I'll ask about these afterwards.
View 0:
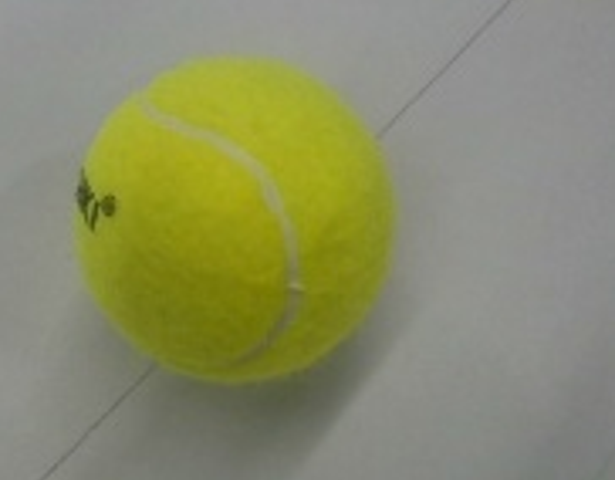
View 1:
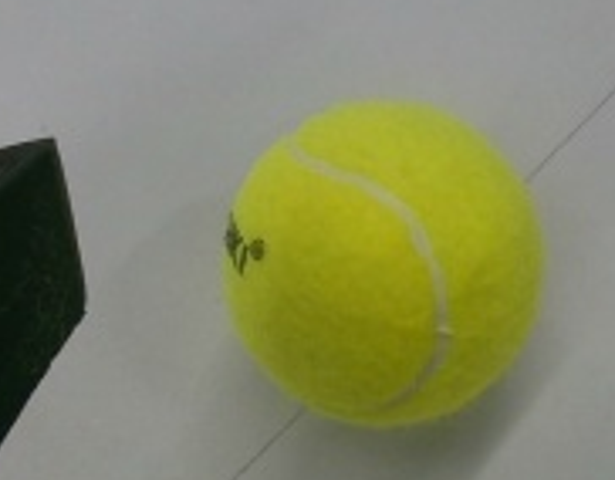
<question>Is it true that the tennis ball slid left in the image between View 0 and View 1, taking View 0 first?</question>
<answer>no</answer>
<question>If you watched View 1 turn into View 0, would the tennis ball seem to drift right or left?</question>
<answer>left</answer>
